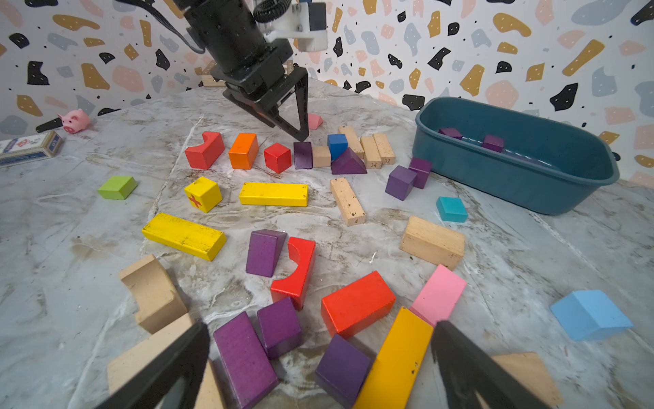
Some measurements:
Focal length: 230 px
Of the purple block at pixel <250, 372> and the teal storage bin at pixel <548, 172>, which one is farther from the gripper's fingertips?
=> teal storage bin
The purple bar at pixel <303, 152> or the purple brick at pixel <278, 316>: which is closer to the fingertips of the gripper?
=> purple brick
